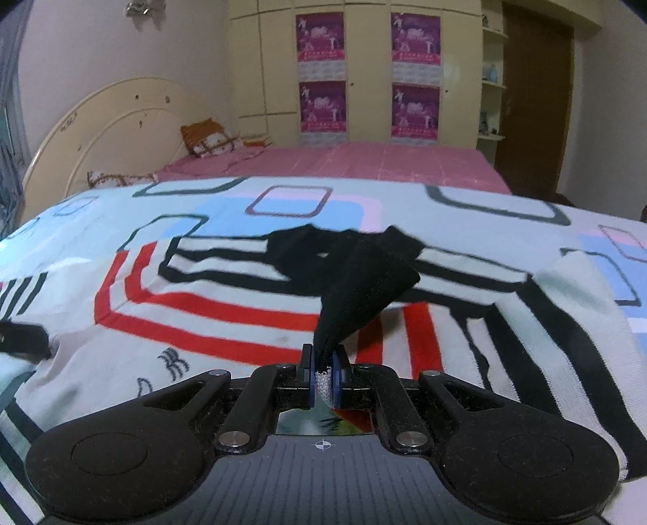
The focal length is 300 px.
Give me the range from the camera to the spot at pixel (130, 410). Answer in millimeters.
58 mm

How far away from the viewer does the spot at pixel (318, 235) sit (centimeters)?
31.3 cm

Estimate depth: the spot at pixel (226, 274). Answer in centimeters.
26.8 cm

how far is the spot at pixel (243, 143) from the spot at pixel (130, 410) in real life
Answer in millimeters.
2296 mm

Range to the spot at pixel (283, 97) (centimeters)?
209.6 cm

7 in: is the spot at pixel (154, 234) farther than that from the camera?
yes

